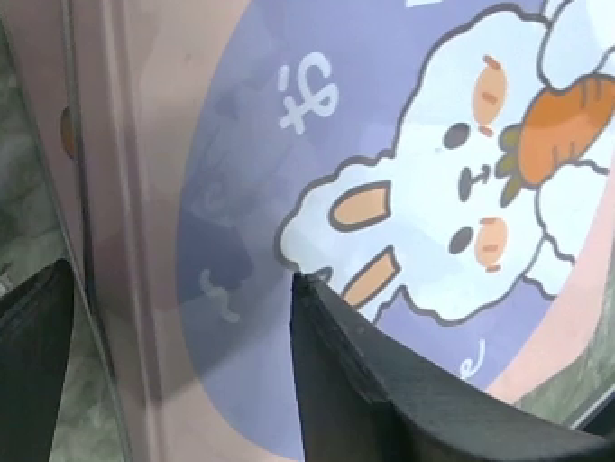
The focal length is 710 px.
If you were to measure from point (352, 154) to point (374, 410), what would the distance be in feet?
0.288

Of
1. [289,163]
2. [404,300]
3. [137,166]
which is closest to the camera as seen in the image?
[137,166]

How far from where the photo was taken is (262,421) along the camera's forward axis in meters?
0.172

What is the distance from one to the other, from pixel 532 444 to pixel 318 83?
9.6 centimetres

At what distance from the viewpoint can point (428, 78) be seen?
0.554 ft

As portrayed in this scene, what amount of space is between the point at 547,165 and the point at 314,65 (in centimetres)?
9.7

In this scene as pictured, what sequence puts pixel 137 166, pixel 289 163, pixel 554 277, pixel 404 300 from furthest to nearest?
pixel 554 277, pixel 404 300, pixel 289 163, pixel 137 166

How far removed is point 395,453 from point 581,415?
0.451m

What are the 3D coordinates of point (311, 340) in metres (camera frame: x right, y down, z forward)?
(0.000, 0.019, 0.124)

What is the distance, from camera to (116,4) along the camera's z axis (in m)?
0.113

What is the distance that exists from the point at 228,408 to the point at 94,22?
3.62 inches

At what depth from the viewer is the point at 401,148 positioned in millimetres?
171

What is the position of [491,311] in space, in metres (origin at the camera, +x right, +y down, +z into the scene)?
(0.054, 0.024, 0.220)

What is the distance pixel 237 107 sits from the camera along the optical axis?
136 millimetres

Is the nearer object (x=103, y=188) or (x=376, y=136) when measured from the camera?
(x=103, y=188)

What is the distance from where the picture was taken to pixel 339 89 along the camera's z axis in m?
0.152

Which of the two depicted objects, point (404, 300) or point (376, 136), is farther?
point (404, 300)

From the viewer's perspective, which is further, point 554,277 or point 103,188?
point 554,277

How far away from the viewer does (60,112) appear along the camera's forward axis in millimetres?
158

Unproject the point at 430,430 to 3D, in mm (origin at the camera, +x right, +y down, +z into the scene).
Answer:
(12, 20, 73)

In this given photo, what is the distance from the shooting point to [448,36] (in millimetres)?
168

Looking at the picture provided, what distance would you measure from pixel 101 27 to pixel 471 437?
85 mm

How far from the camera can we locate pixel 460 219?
0.195m
